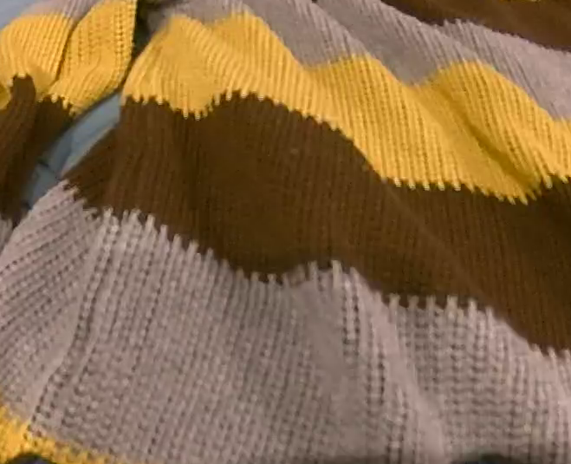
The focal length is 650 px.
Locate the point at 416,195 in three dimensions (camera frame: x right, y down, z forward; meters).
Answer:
(0.041, -0.012, 0.202)

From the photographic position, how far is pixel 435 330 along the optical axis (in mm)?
155

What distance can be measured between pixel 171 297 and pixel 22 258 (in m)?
0.05

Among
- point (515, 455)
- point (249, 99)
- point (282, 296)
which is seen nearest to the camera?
point (515, 455)

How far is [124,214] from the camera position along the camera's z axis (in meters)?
0.18

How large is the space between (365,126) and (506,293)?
79 millimetres

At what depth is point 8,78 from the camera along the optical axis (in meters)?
0.23

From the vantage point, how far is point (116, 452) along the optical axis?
0.14 m

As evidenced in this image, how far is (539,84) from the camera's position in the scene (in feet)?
0.85

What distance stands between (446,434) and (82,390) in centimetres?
8.7

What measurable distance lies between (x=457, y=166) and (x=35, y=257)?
13.9cm

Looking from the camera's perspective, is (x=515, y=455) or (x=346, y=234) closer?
(x=515, y=455)

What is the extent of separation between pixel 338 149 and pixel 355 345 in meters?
0.07

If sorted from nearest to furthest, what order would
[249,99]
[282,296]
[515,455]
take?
1. [515,455]
2. [282,296]
3. [249,99]

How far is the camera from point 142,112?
214 millimetres

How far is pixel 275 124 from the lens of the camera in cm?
20.1

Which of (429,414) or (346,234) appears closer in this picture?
(429,414)

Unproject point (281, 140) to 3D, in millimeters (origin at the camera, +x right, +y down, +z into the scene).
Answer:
(-1, -28, 196)

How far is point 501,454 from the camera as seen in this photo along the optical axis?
0.437 feet

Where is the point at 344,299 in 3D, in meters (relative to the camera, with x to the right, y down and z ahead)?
(0.014, 0.016, 0.157)

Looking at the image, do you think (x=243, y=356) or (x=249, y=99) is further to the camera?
(x=249, y=99)

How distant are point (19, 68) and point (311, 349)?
16.5 cm

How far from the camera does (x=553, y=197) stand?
19.8cm
